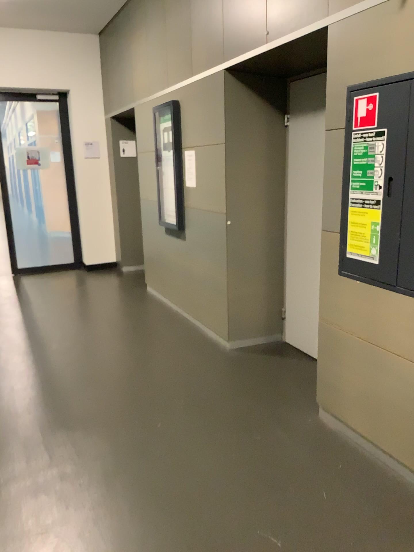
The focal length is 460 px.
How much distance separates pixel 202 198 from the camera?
373cm

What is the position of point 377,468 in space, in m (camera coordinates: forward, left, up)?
(2.22, -0.82, -0.95)

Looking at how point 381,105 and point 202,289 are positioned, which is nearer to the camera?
point 381,105

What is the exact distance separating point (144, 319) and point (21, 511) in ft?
8.40

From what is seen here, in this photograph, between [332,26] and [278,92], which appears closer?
[332,26]

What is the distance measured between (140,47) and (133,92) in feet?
1.47

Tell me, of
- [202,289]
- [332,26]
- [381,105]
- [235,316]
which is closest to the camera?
[381,105]

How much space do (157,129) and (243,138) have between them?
5.16ft

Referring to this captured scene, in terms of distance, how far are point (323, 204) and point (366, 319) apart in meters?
0.64

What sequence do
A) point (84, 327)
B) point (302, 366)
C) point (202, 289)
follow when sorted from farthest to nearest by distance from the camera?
point (84, 327), point (202, 289), point (302, 366)

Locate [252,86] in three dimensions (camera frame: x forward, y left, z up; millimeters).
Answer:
(3291, -329, 1310)

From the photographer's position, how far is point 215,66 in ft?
10.5

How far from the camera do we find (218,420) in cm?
267

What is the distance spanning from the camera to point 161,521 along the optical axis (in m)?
1.92

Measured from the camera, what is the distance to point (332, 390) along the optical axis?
2520mm

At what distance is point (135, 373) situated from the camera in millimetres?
3320

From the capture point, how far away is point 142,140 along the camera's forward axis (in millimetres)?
4863

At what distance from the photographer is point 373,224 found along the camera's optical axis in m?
2.11

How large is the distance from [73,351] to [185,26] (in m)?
2.79

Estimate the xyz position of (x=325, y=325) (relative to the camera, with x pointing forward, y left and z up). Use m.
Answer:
(2.49, -0.65, -0.30)

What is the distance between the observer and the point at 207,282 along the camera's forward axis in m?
3.86

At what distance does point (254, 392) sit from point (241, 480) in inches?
34.3

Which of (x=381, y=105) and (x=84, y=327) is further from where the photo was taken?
(x=84, y=327)
